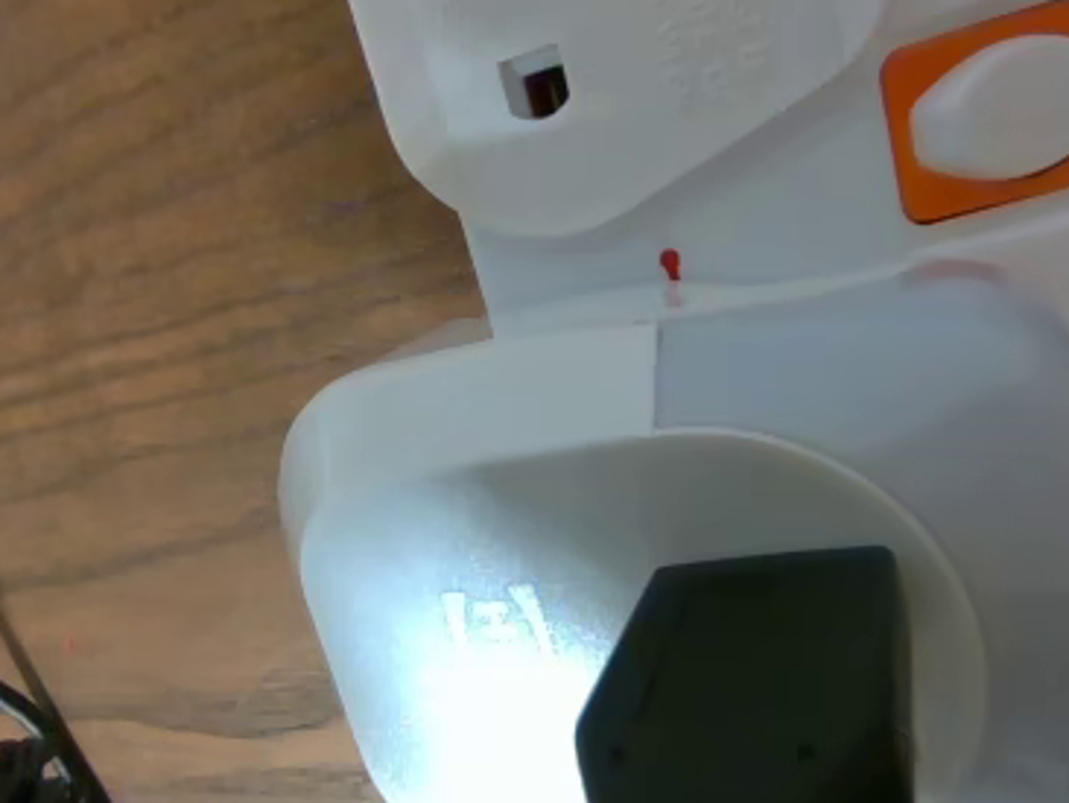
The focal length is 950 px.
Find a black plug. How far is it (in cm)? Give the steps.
Location: (743, 748)
Opposite edges: (580, 763), (910, 759)
Apparent size = √((910 - 580)² + (763 - 759)²) = 330 px
Actual size ≈ 1.6 cm
Distance from the camera = focal length · actual size / apparent size = 950 · 1.6 / 330 = 4.6 cm
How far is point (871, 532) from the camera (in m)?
0.06
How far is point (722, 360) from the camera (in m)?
0.07
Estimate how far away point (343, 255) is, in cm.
13.6
